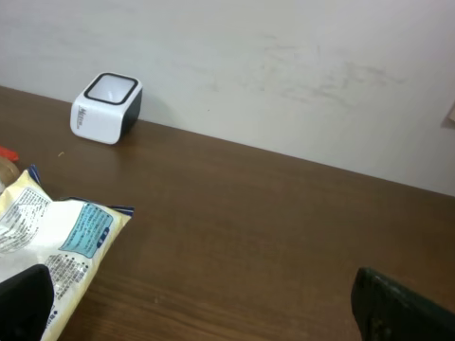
Q: Distance from the jaw tips to the packet at (x=36, y=230) along the approach axis?
A. 26.2 cm
B. 16.4 cm
A: B. 16.4 cm
Q: From the jaws, how far left or right is the packet at (x=36, y=230)?
A. 15.5 cm to the right
B. 15.5 cm to the left
A: B. 15.5 cm to the left
